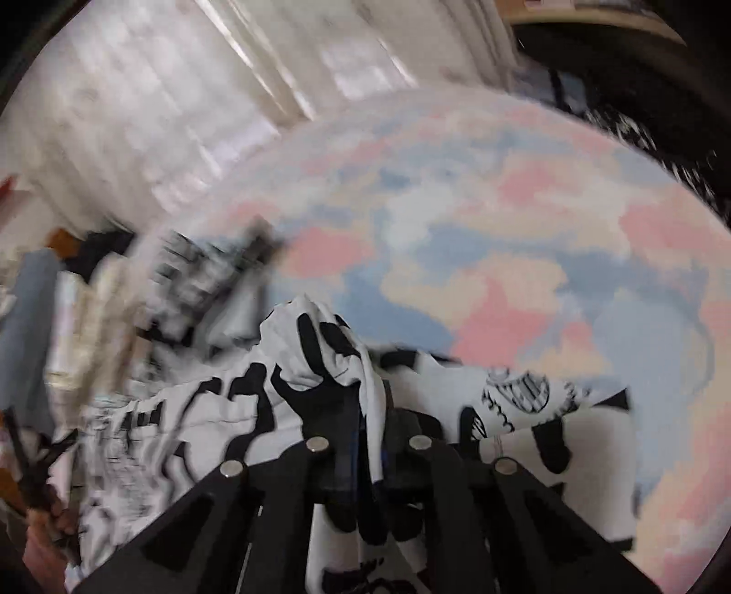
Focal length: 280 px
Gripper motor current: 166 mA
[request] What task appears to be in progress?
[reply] Handling clothing or fabric, possibly folding or sorting it.
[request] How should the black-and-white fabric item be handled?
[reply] It should be gripped firmly by a gathered fold and moved slowly so that it does not slip or snag.
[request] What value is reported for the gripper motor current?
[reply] The reported gripper motor current is 166 mA.
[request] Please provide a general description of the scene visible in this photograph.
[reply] A dark gripper is positioned over a bed-like surface covered in a blotchy pastel pattern of pink, blue and cream. A white fabric item with black printed designs is bunched up at the gripper, and other fabrics lie to the left. Pale curtains hang in the background.
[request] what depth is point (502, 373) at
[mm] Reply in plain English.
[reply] Point (502, 373) appears at a camera distance of 140 millimeters.
